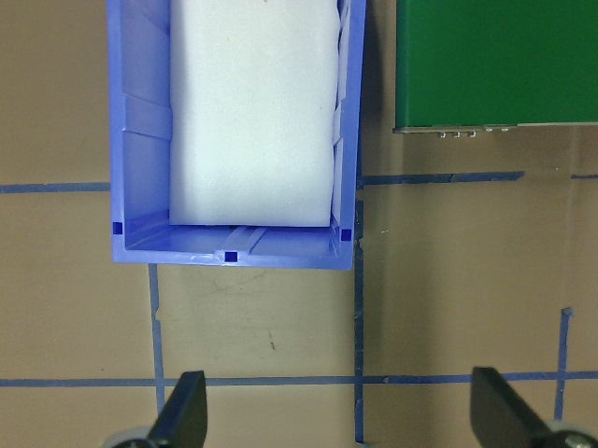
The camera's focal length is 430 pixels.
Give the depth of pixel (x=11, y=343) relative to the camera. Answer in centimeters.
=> About 53.9cm.
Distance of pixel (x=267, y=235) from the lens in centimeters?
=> About 44.8cm.
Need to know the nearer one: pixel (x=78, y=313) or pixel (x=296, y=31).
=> Pixel (x=296, y=31).
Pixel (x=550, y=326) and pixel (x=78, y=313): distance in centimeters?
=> About 56.8cm.
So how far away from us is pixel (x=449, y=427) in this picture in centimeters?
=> About 53.4cm.
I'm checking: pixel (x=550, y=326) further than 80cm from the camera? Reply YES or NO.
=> NO.
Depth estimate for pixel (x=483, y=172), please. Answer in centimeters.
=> About 48.4cm.
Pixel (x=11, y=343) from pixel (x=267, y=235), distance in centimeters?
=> About 36.8cm.
